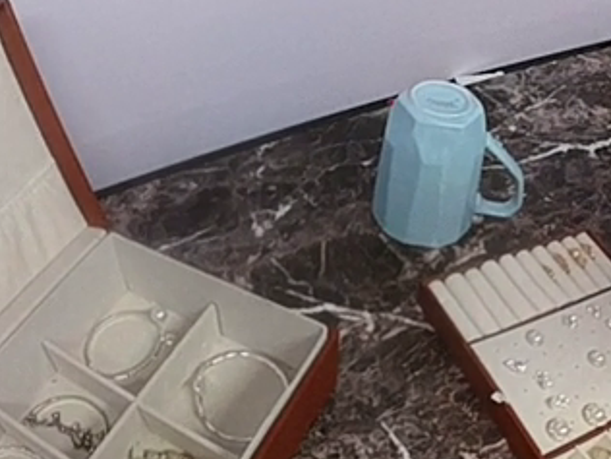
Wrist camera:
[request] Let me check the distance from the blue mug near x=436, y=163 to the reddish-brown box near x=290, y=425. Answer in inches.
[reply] 8.2 inches
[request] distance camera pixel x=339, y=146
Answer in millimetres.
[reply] 603 millimetres
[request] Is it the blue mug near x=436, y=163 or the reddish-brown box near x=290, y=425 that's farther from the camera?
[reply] the blue mug
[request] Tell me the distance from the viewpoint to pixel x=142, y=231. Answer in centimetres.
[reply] 52.3 centimetres
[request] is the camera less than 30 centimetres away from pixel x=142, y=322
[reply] nope
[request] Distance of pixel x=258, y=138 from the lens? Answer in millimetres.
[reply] 611 millimetres
